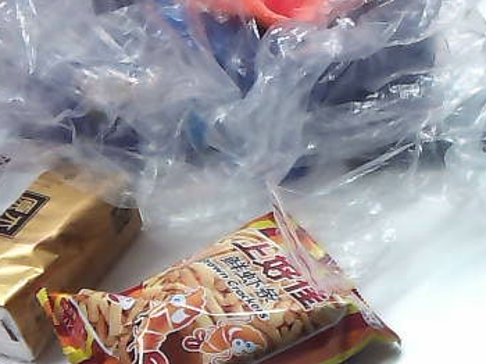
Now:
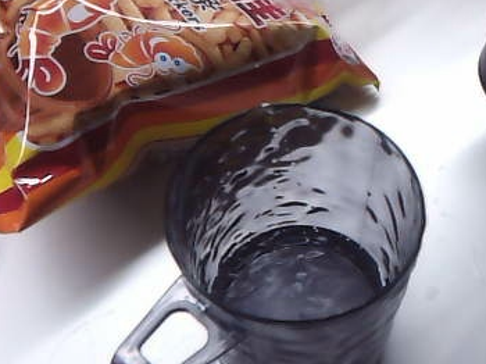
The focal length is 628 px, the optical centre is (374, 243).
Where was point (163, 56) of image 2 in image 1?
[238, 341]
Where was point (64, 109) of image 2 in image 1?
out of view
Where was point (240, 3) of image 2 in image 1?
[293, 293]
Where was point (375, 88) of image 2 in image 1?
[397, 343]
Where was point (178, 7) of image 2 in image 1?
[248, 302]
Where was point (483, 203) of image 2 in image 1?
out of view
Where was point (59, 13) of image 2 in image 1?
[164, 316]
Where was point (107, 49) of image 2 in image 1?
[199, 340]
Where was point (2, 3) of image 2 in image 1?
[123, 311]
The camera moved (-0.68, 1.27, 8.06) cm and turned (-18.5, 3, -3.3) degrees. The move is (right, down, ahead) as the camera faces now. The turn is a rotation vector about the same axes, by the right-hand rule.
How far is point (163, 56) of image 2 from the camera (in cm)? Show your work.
Same point in image 1: (238, 341)
Lens distortion: small
With the camera's turn undone = (238, 341) rotated by (18.5, -3, 3.3) degrees = (203, 127)
Parallax in y = 127 - 56 = 71 px
Pixels from centre = 127 - 243 = -116 px
Depth = (focal length * move down - pixels from centre * move ahead) / parallax = (628 * 1.27 - (-116) * 8.06) / 71 = (797.56 - (-934.96)) / 71 = 1732.52 / 71 = 24.4 cm
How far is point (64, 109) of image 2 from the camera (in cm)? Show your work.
Same point in image 1: out of view, so can't triangulate
Depth ≈ 23.6 cm
